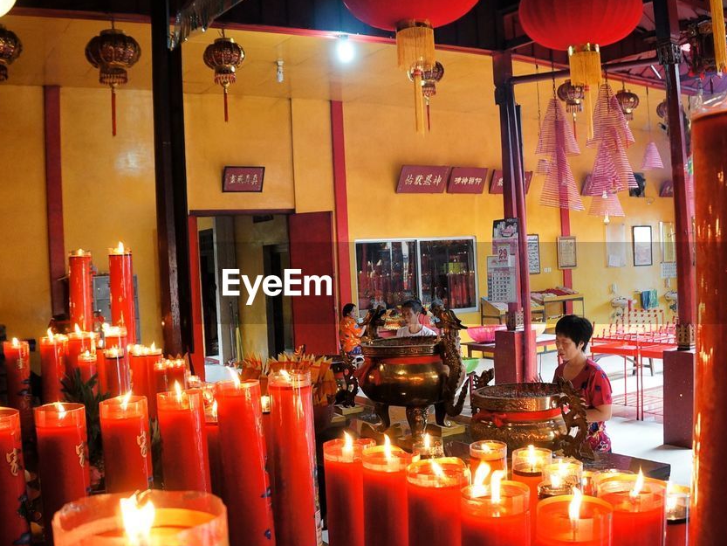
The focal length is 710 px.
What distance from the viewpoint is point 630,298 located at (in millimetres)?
11318

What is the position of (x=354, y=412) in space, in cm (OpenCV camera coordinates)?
(-3, 52, 263)

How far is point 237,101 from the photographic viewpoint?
25.0ft

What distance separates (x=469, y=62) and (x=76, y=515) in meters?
6.39

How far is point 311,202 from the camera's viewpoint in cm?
798

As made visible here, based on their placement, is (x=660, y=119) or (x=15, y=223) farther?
(x=660, y=119)

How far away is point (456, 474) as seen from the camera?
2.49 feet

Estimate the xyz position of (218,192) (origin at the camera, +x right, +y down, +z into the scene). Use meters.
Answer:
(-1.52, -0.84, 7.48)

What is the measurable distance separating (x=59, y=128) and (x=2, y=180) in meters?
0.71

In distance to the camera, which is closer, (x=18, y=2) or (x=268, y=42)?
(x=18, y=2)

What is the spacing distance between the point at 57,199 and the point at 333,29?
130 inches

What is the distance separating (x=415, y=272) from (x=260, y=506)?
765cm

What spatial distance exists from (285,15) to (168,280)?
2806mm

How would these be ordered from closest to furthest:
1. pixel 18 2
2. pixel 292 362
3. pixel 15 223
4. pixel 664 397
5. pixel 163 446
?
pixel 163 446, pixel 292 362, pixel 18 2, pixel 664 397, pixel 15 223

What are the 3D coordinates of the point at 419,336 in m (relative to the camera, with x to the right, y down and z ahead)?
(0.15, 0.17, 1.89)

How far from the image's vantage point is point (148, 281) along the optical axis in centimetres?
717

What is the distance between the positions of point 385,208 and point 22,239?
3.93m

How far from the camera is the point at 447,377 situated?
1.75 metres

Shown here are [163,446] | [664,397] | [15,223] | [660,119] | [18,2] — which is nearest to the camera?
[163,446]

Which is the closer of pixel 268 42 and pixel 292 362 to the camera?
pixel 292 362

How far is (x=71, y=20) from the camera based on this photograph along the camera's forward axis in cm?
490

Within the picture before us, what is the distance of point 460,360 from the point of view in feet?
5.85

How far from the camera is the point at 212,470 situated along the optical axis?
121 cm
